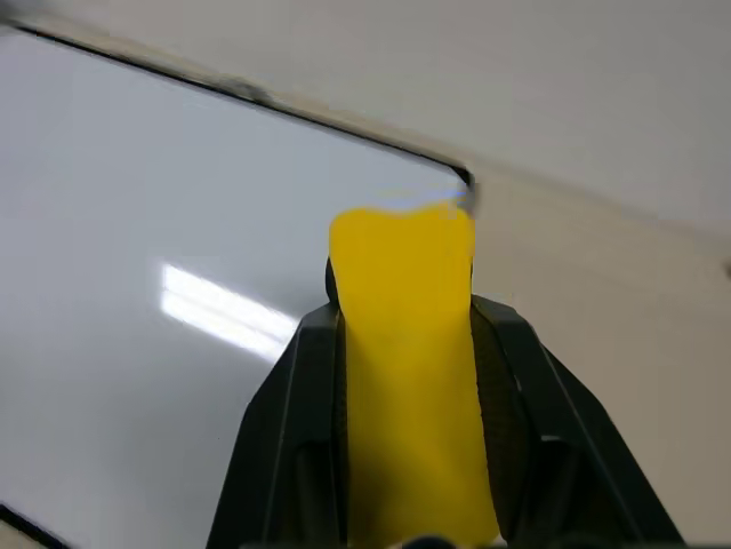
which is nearer, the surface at (407, 530) or the surface at (396, 224)
(A) the surface at (396, 224)
(B) the surface at (407, 530)
Answer: (B)
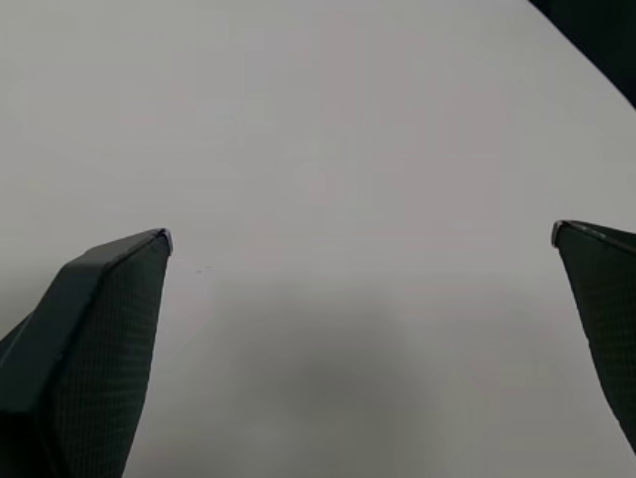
which is nearer, the surface at (349, 330) or the surface at (616, 287)
(A) the surface at (349, 330)
(B) the surface at (616, 287)
Answer: (B)
